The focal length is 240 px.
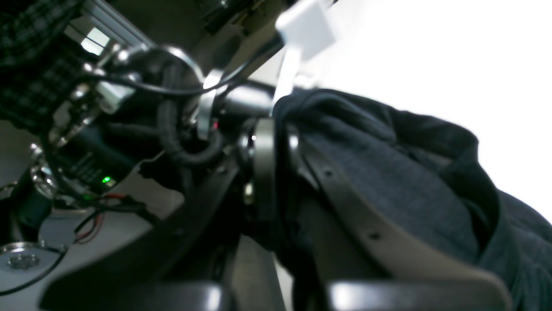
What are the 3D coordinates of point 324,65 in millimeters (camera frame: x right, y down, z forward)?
(75, -142, 372)

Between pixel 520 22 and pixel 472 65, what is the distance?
0.195 feet

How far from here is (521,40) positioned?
224mm

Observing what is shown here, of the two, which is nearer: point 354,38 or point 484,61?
point 484,61

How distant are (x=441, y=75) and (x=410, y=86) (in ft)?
0.101

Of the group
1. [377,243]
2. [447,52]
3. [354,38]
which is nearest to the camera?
[377,243]

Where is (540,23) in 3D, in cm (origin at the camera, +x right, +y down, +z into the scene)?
(25.3, -12.7, 22.1)

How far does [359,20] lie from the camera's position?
37.0 centimetres

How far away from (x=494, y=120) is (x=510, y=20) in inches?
4.72

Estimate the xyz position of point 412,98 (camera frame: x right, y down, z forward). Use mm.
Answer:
(155, -65, 267)

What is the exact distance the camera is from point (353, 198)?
2.72 inches

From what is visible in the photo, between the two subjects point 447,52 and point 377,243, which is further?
point 447,52

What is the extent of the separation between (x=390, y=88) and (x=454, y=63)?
0.217ft

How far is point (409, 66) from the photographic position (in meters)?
0.286

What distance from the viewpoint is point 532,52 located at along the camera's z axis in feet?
0.704

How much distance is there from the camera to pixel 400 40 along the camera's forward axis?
1.012 feet

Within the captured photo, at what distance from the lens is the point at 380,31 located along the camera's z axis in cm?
33.5

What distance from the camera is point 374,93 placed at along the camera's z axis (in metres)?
0.299

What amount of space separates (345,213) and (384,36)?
1.134ft

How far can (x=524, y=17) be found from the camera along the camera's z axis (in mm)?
231

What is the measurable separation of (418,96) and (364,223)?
0.849 ft

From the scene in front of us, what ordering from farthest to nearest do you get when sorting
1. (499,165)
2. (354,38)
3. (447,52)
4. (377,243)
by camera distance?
(354,38) → (447,52) → (499,165) → (377,243)
